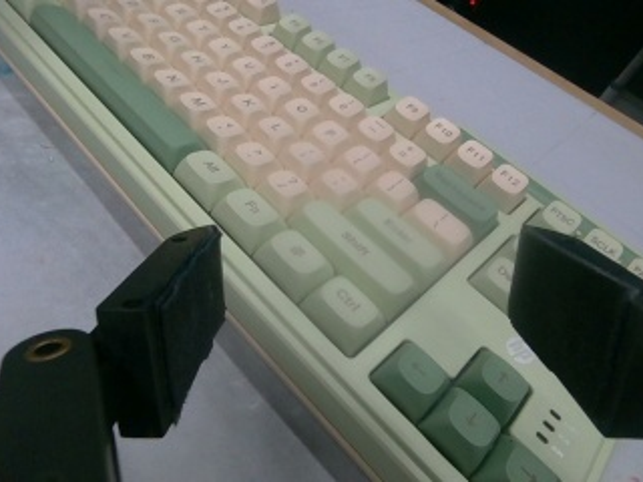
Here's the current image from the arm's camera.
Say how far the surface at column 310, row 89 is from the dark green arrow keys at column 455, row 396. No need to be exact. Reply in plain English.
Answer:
Around 0.15 metres.
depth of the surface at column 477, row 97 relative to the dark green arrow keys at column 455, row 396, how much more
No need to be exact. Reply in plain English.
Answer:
0.21 metres, approximately.
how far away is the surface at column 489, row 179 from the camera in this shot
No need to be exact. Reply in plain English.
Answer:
Its depth is about 0.19 metres.
